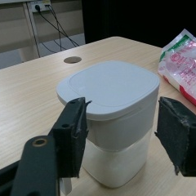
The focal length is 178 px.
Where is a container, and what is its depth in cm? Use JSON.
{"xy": [111, 106], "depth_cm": 13.1}
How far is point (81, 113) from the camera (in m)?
0.092
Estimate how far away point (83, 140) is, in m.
0.092
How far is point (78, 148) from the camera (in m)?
0.079
